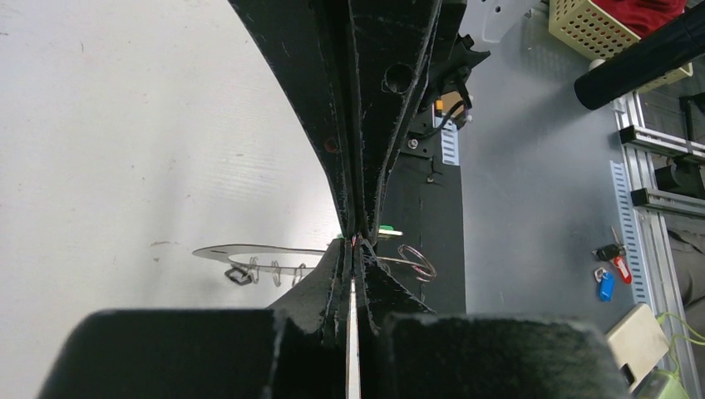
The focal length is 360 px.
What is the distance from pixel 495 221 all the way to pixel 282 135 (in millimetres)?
324

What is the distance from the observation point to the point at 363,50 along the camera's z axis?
9.5 centimetres

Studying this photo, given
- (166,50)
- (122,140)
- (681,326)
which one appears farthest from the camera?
(681,326)

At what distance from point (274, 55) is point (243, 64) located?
390 mm

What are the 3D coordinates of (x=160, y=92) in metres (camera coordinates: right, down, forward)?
(-0.221, -0.124, 0.402)

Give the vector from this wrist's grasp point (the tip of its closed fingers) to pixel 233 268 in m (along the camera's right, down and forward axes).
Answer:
(-0.130, 0.051, 0.233)

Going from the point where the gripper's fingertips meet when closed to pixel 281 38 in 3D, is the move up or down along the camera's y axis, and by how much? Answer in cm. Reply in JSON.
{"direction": "up", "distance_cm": 6.2}

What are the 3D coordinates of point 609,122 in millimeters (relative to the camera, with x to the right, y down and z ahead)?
(484, -154, 684)

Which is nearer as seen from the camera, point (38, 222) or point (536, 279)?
point (38, 222)

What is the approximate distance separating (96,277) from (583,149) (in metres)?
0.733

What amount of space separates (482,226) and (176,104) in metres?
0.423

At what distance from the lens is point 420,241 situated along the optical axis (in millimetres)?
470

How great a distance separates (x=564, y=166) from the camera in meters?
0.608

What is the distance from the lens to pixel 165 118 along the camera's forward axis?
0.397 m

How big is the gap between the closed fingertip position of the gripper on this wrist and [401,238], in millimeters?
318

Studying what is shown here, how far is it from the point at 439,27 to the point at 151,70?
391 millimetres

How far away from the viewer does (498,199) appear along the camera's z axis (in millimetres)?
537

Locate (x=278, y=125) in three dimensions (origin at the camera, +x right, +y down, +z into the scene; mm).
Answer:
(-97, -95, 443)

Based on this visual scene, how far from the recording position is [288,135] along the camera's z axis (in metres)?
0.444

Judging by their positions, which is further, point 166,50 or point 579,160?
point 579,160

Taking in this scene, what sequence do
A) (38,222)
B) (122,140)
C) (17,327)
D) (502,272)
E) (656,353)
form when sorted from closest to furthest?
(17,327) → (38,222) → (122,140) → (502,272) → (656,353)

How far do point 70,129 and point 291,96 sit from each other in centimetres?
37.1

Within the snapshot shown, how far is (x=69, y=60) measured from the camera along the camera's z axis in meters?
0.377

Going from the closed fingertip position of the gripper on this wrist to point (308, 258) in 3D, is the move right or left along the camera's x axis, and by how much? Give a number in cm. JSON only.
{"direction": "left", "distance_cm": 5.5}

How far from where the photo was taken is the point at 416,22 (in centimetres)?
8.7

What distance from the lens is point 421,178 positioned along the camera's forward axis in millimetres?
496

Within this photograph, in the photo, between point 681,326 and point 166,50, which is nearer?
point 166,50
